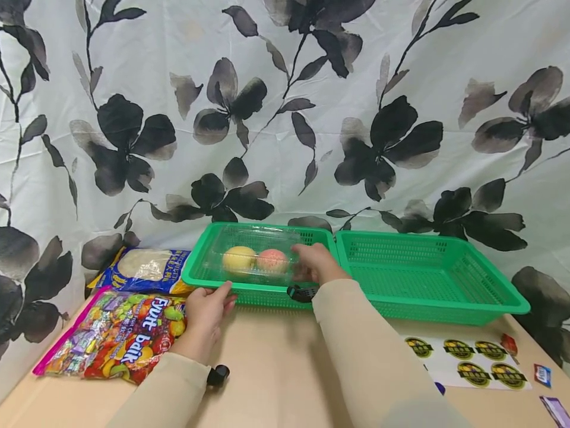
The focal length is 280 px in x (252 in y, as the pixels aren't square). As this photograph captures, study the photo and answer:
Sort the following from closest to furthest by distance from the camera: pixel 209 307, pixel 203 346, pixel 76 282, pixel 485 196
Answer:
1. pixel 203 346
2. pixel 209 307
3. pixel 76 282
4. pixel 485 196

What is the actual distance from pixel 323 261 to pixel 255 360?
0.243 m

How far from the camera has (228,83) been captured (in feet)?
1.715

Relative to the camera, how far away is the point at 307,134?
639 millimetres

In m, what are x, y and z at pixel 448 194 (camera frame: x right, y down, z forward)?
(0.394, -0.051, 0.713)

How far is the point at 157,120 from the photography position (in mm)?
590

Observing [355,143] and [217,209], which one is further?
[217,209]

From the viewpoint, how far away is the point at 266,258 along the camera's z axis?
64.1 cm

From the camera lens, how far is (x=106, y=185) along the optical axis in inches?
23.05

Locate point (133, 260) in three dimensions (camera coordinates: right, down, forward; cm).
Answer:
(-39.9, 13.4, 69.5)

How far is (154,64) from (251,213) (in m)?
0.439

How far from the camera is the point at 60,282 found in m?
0.510

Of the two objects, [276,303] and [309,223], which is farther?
[309,223]

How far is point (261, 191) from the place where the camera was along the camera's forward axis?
72.1 centimetres

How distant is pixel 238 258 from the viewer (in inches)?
23.67

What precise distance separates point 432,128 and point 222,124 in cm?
44.9

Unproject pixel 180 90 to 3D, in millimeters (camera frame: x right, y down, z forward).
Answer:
(-218, -286, 560)

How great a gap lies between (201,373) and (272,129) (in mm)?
534

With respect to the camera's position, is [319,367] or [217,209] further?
[217,209]

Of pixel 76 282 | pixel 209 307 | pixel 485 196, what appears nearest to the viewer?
pixel 209 307

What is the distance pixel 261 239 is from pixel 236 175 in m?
0.221

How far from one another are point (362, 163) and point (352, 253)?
0.936 feet

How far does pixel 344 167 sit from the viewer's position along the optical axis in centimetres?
67.9
